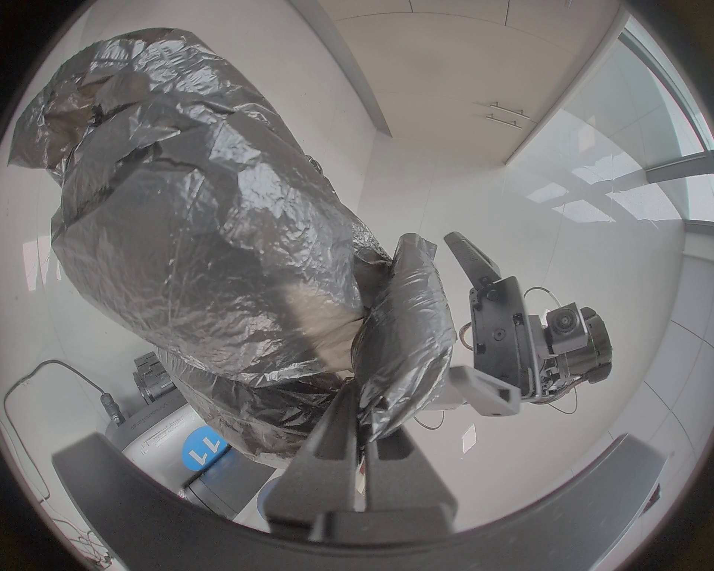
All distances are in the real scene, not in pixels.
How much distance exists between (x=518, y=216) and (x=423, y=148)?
63.9 cm

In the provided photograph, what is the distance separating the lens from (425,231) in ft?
3.249

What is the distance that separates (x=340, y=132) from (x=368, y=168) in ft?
1.237

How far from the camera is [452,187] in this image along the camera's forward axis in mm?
899

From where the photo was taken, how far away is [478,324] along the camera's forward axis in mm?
150

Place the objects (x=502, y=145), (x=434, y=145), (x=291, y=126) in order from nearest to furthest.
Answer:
(x=291, y=126), (x=502, y=145), (x=434, y=145)

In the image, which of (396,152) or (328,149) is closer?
(328,149)

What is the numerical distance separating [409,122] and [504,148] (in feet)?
1.592

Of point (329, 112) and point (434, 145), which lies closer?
point (329, 112)

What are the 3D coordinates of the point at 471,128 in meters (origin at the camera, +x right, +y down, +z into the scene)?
(0.509, -0.712, 0.630)

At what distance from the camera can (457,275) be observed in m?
0.950

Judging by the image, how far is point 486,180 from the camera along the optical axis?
2.707 feet

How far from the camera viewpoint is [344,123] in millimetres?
688

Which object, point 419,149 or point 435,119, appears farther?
point 419,149

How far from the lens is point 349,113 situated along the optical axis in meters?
0.676

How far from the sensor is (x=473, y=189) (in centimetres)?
85.9

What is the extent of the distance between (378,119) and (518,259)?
112.2 cm

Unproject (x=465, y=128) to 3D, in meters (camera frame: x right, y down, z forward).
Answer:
(0.490, -0.724, 0.649)

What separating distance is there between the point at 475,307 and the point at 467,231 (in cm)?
93.9

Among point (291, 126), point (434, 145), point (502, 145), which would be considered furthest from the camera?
point (434, 145)

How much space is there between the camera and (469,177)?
85.4cm

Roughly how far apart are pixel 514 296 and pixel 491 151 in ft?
3.497

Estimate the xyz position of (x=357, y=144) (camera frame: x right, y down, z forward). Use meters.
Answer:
(-0.002, -0.733, 0.853)
